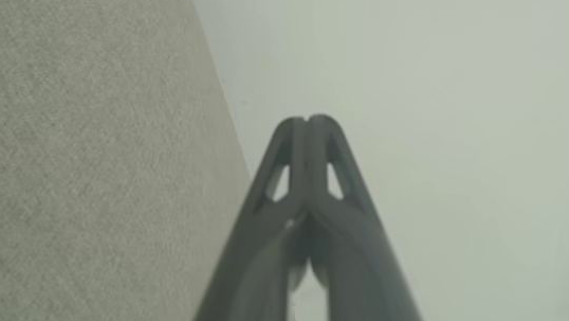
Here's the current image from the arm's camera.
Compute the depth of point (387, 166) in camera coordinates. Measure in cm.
77.3

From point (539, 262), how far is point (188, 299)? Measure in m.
0.730

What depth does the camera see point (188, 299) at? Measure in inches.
13.7

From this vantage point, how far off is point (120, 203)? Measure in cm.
27.8

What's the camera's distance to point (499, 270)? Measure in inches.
35.6

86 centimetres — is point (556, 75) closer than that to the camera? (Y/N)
Y

